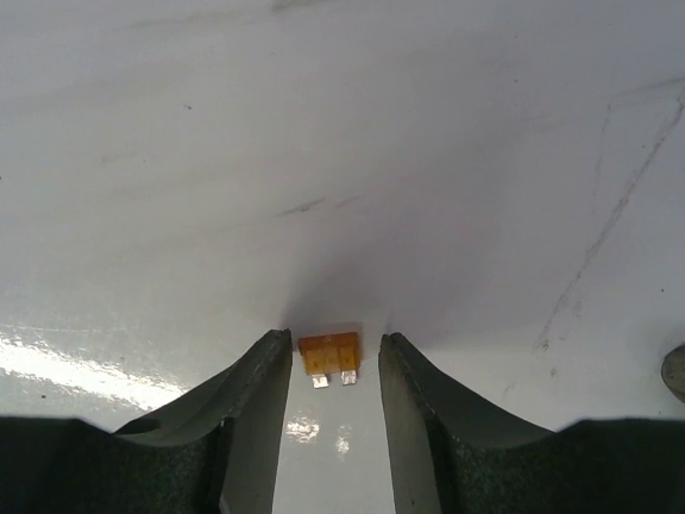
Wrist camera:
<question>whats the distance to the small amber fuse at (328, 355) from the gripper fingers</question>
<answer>0.5 cm.</answer>
